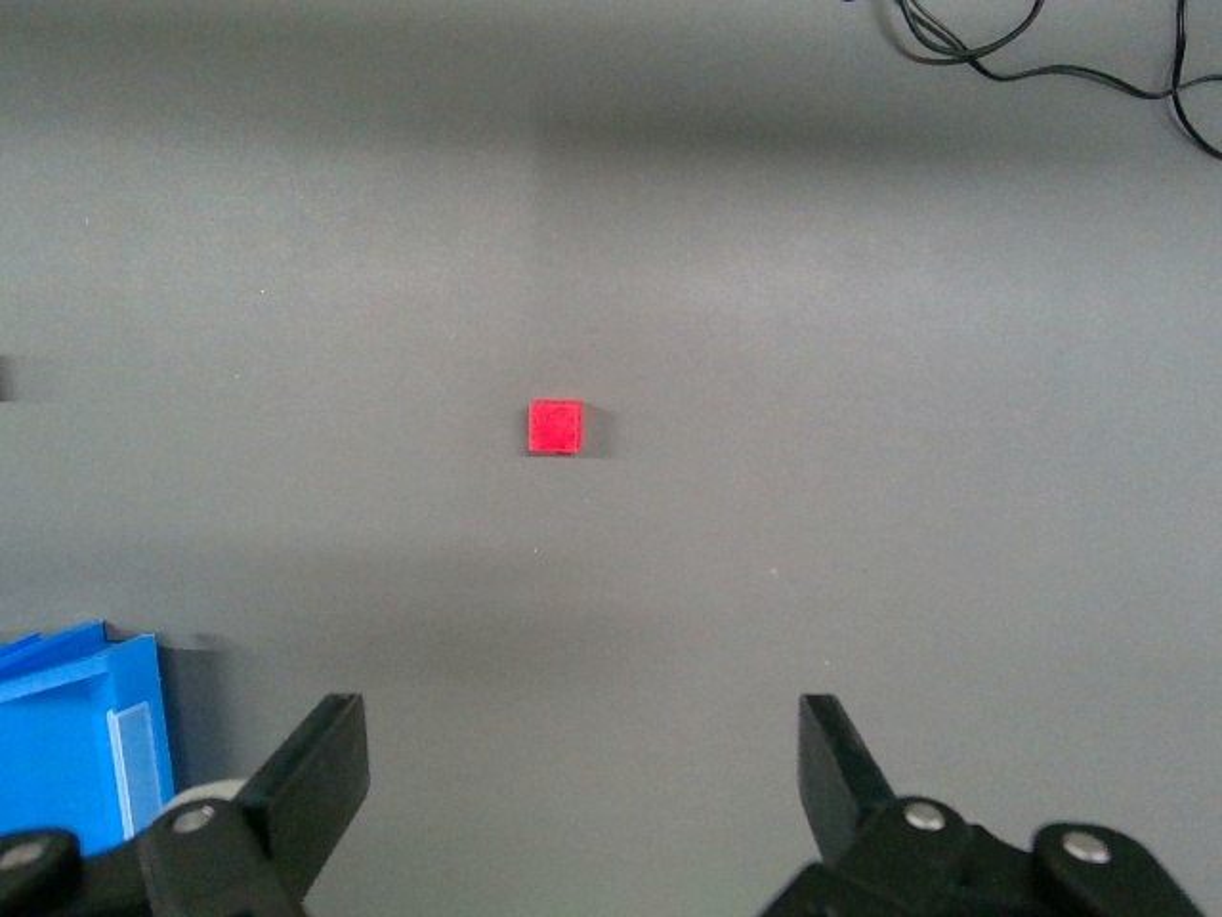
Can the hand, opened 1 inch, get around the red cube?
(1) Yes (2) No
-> 2
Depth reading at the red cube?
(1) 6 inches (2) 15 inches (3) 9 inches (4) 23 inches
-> 4
